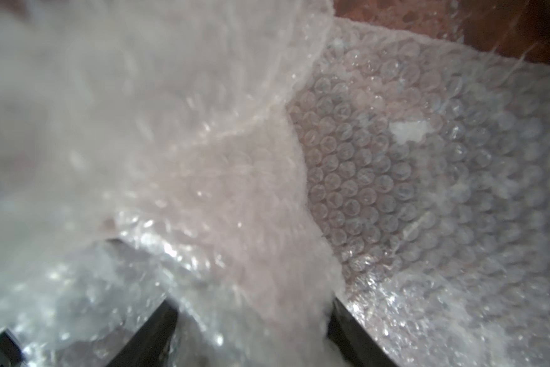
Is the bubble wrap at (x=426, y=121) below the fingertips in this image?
No.
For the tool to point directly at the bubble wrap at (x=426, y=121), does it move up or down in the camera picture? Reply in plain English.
Up, toward the bubble wrap at (x=426, y=121).
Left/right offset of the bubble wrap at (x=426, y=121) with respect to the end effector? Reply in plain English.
From here, 98 mm right.
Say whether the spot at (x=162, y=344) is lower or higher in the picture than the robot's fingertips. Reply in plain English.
In the picture, the spot at (x=162, y=344) appears lower than the robot's fingertips.
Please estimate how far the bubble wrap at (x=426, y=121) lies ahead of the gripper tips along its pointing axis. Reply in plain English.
Estimated 57 mm.
